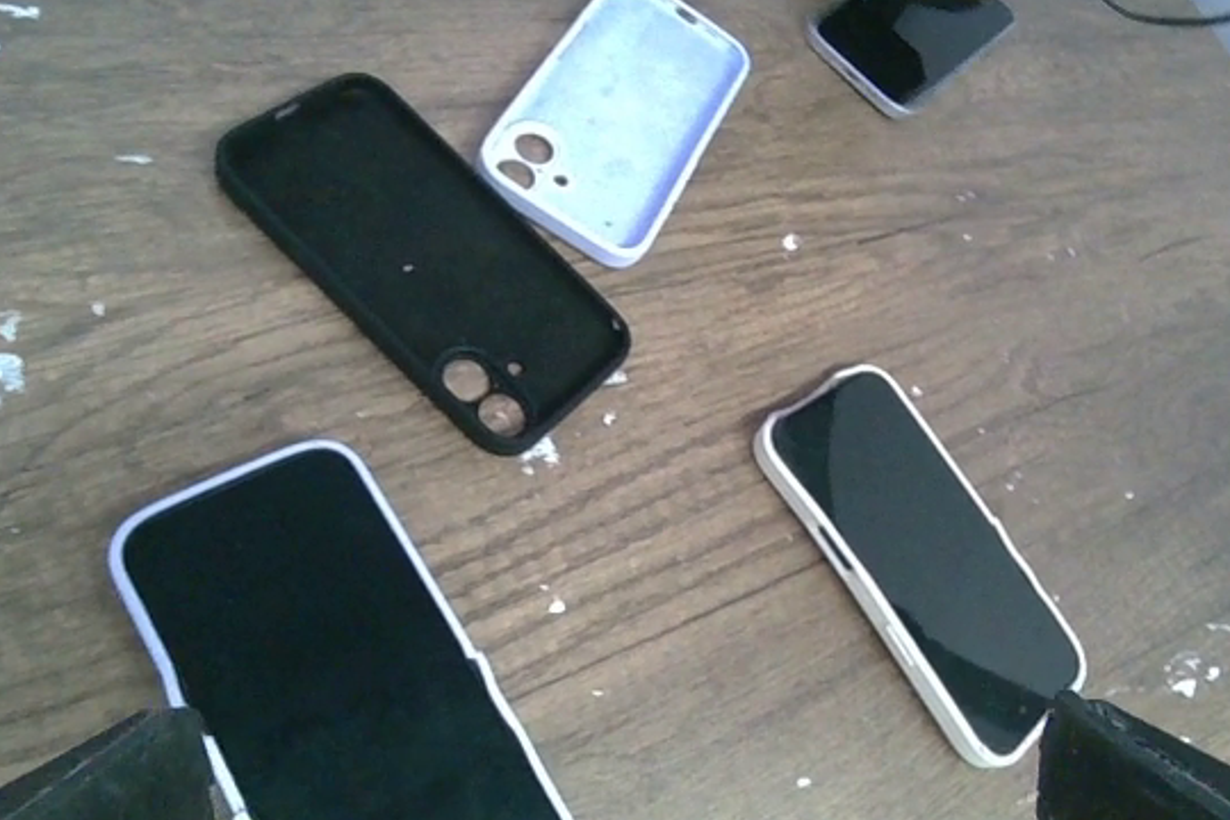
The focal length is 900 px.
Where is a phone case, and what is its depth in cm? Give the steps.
Location: (604, 135)
Opposite edges: (541, 67), (693, 168)
Size in the image = √((693 − 541)² + (168 − 67)²) = 182 px
Actual size ≈ 7.8 cm
Distance from the camera = focal length × actual size / size in the image = 900 × 7.8 / 182 = 38.6 cm
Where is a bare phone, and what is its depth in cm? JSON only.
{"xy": [894, 48], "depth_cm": 46.9}
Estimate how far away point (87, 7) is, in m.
0.32
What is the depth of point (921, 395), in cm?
39.0
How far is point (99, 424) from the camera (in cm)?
26.4
